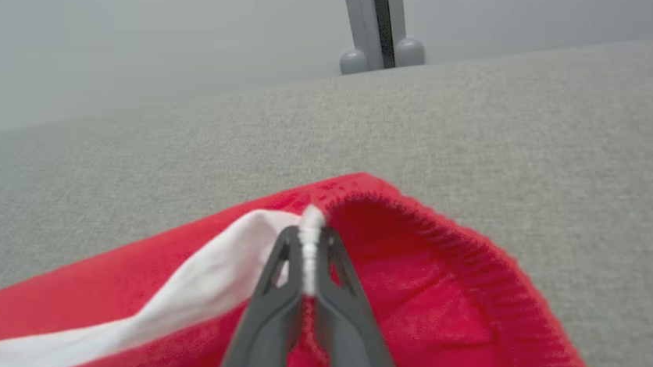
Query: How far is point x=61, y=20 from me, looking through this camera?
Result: Point x=61, y=20 sits about 590 millimetres away.
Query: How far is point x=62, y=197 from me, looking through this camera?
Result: Point x=62, y=197 sits about 245 millimetres away.
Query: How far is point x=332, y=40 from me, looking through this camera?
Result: Point x=332, y=40 sits about 563 millimetres away.
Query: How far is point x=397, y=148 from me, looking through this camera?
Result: Point x=397, y=148 sits about 193 millimetres away.
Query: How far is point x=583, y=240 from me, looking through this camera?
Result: Point x=583, y=240 sits about 133 millimetres away.
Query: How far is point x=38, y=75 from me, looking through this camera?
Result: Point x=38, y=75 sits about 671 millimetres away.
